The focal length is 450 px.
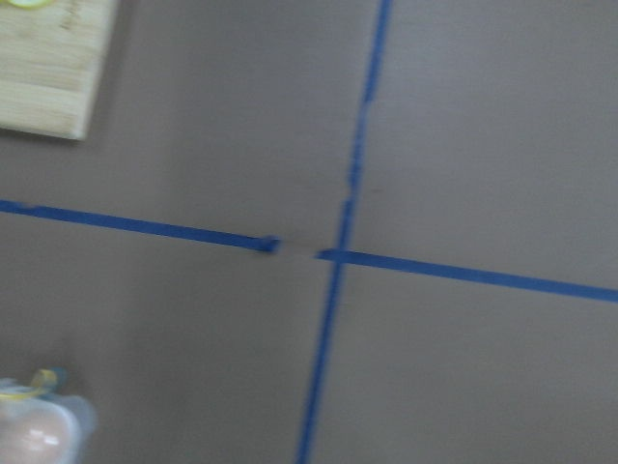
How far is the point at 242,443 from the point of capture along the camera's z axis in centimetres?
35.1

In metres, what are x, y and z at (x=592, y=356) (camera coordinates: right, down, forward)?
(0.226, 0.101, 0.357)

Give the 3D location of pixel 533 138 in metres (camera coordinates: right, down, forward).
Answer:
(0.185, -0.076, 0.370)

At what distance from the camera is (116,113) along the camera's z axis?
14.66 inches

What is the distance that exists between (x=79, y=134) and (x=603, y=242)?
0.436m

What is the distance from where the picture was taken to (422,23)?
1.244ft

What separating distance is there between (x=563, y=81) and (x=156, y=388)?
0.418 m

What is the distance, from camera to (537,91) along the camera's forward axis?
374 millimetres

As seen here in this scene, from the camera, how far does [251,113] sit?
0.373 metres

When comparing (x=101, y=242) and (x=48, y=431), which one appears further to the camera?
(x=101, y=242)

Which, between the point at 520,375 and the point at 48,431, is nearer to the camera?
the point at 48,431

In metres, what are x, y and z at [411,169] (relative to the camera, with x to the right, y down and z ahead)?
(0.084, -0.050, 0.368)

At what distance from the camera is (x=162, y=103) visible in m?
0.373

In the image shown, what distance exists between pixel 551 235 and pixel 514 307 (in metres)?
0.067

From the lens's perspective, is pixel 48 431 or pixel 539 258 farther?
pixel 539 258

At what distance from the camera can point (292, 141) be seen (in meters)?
0.371

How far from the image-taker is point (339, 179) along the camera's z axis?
1.208ft

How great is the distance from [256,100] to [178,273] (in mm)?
157

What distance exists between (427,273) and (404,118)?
0.129 metres

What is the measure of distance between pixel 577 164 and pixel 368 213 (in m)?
0.178

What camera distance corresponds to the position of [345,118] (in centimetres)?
37.2
